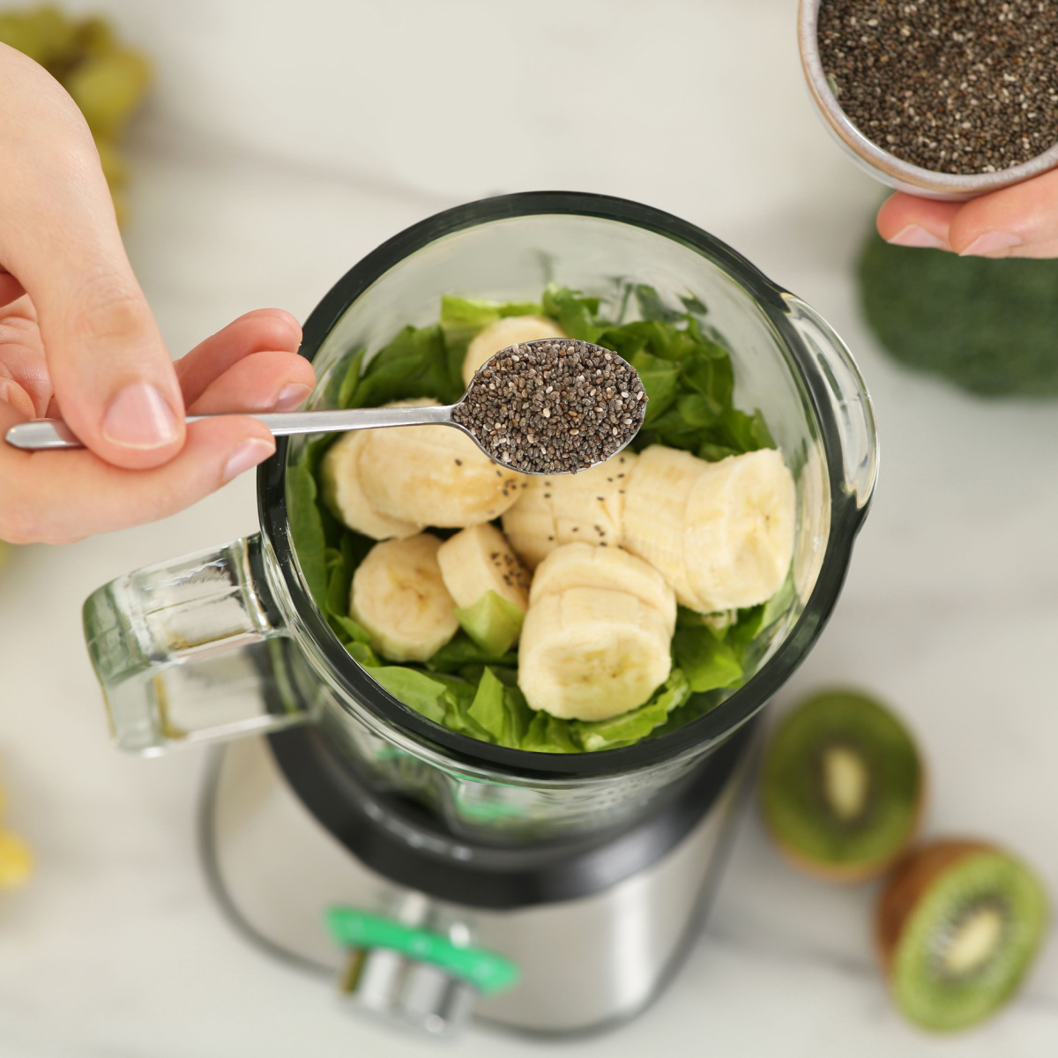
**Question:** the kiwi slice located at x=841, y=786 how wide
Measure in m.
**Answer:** 0.052 m.

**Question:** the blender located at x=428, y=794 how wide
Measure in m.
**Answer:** 0.219 m.

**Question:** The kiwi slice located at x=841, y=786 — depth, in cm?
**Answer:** 49.4 cm.

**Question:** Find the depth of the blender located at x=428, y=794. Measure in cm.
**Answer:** 41.3 cm.

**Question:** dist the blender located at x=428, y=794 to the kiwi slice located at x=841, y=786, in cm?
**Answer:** 15.1 cm.

